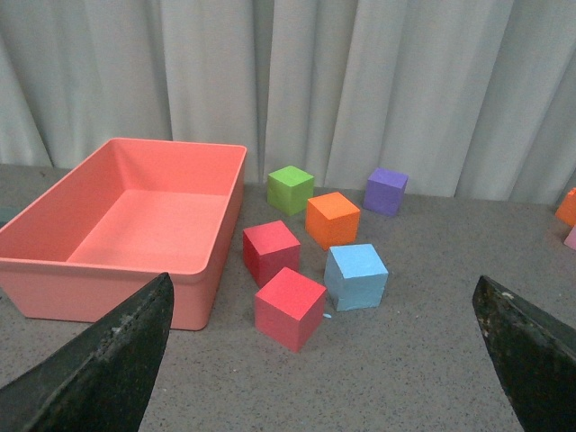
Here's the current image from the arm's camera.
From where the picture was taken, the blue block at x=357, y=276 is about 16.9 inches away.
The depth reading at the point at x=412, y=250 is 22.6 inches.
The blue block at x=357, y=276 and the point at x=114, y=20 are 22.1 inches apart.
